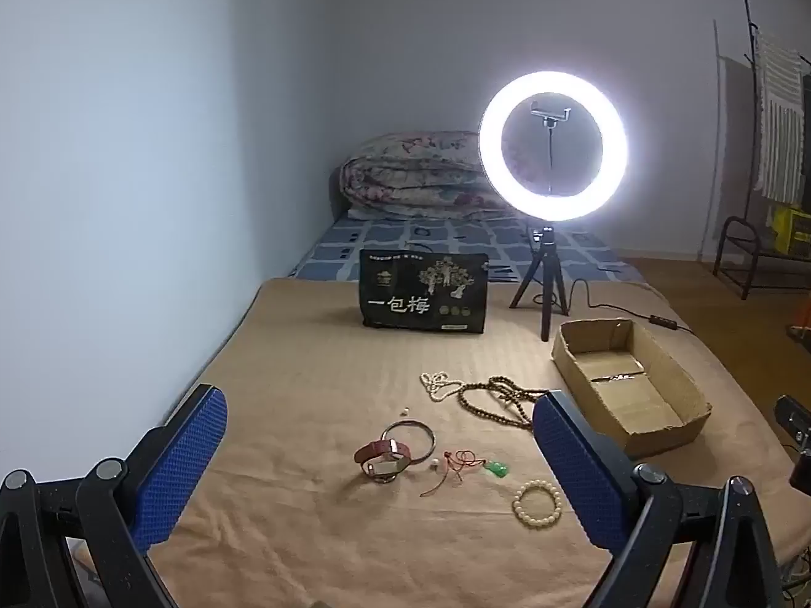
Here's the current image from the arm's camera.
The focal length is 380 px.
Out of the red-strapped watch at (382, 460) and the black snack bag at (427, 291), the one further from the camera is the black snack bag.
